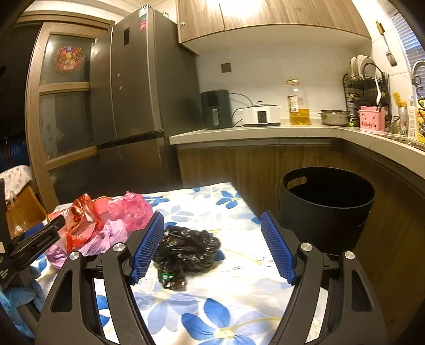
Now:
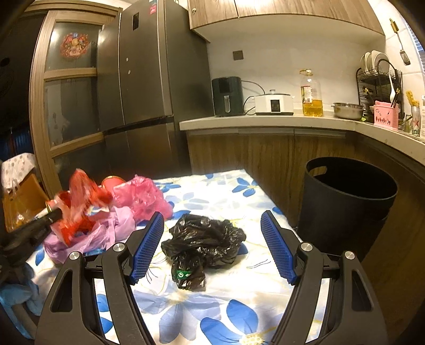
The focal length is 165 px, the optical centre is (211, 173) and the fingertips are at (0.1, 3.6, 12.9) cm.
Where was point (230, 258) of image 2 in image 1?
[207, 263]
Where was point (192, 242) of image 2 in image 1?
[174, 249]
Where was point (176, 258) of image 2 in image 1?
[161, 262]
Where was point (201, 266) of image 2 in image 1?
[182, 269]
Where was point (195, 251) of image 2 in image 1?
[176, 257]
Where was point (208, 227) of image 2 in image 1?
[188, 236]
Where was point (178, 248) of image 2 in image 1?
[162, 254]
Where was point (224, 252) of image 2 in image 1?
[201, 258]
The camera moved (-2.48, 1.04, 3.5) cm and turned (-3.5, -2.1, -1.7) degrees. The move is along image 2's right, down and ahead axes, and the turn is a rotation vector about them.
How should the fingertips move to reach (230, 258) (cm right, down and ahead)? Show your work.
Same point in image 1: (207, 263)
Lens distortion: too large to triangulate
Depth ~ 17.9 cm
Right of the camera ~ 2.3 cm
Down from the camera ~ 10.2 cm
From the fingertips = (right, down, depth) - fingertips = (2.3, 10.2, 17.9) - (0.1, 3.6, 12.9) = (2.2, 6.6, 5.0) cm
Would closing now pinch that exact spot? no
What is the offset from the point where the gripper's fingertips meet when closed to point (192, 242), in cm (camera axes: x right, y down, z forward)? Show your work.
Same point in image 1: (174, 249)
Lens distortion: too large to triangulate
Depth ~ 17.9 cm
Right of the camera ~ -2.2 cm
Down from the camera ~ 8.0 cm
From the fingertips = (right, down, depth) - fingertips = (-2.2, 8.0, 17.9) - (0.1, 3.6, 12.9) = (-2.3, 4.4, 5.0) cm
Would closing now pinch that exact spot? no
